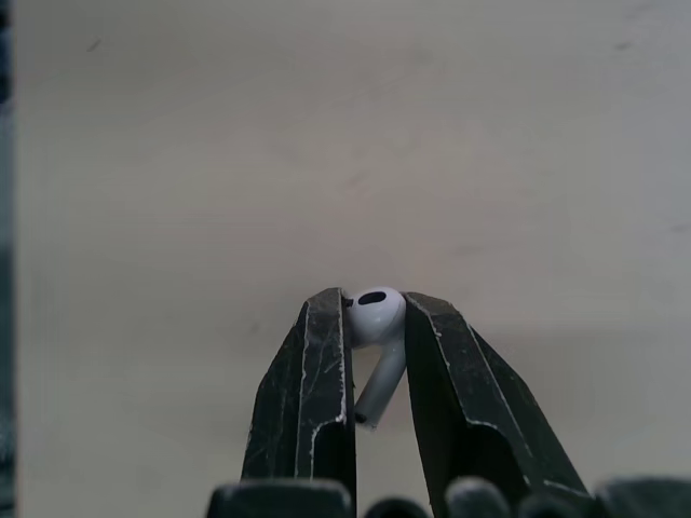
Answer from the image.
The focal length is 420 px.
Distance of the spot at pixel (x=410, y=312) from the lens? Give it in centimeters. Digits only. 8.8
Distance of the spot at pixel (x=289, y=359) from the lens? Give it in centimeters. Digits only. 7.0
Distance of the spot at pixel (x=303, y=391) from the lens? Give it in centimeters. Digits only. 6.3
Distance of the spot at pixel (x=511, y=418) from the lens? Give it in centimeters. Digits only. 6.0
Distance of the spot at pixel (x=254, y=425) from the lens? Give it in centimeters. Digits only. 6.0
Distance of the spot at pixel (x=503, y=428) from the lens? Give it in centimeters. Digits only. 5.8
